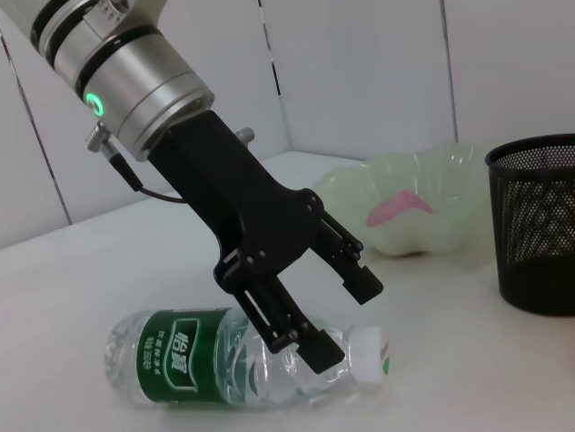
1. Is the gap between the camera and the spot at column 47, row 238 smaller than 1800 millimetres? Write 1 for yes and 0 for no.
1
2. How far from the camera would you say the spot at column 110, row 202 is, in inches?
Estimated at 35.3 inches.
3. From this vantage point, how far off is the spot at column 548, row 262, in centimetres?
35.6 centimetres or so.
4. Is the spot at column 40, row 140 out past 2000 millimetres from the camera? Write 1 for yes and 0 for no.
0
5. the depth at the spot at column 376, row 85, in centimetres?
Looks like 76.0 centimetres.
